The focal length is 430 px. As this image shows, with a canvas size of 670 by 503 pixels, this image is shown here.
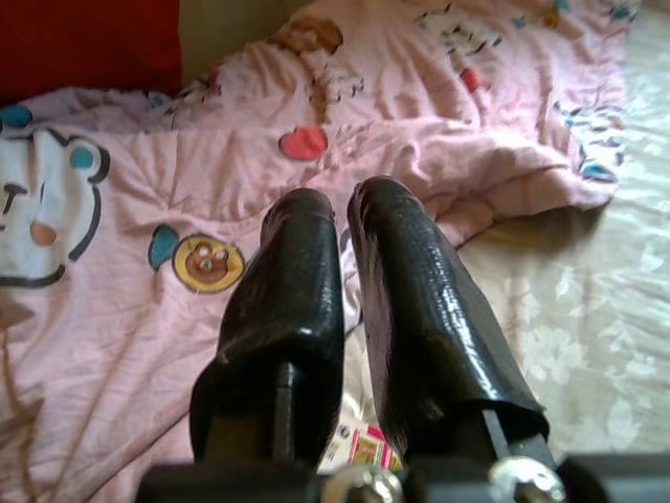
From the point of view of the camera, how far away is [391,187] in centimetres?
9.1

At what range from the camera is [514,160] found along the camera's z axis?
0.481 metres

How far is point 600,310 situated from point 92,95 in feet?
2.466

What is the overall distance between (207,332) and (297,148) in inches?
10.30

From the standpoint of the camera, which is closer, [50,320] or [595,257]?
[50,320]

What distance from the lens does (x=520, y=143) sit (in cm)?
48.8

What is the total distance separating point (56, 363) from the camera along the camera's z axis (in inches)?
14.35

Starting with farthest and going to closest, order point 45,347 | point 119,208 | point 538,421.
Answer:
point 119,208 > point 45,347 > point 538,421

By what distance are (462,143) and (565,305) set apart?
0.219 meters

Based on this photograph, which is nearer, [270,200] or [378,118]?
[270,200]

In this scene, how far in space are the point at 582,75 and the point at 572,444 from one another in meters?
0.668

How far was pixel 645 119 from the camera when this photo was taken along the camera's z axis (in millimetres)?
688

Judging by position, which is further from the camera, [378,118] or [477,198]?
[378,118]

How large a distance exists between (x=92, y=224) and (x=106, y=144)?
107 mm

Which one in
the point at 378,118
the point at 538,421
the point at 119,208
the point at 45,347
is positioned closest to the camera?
the point at 538,421

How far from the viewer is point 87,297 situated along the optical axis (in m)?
0.406

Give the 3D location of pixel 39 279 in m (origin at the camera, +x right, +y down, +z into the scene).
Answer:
(-0.277, 0.031, 0.394)

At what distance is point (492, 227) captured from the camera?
0.518 metres

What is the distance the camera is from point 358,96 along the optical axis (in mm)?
662

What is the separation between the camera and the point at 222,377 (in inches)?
2.78

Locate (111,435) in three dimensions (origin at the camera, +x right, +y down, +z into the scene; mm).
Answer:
(-178, 153, 337)

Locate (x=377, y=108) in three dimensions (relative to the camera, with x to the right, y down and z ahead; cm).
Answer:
(7.2, -21.8, 65.4)
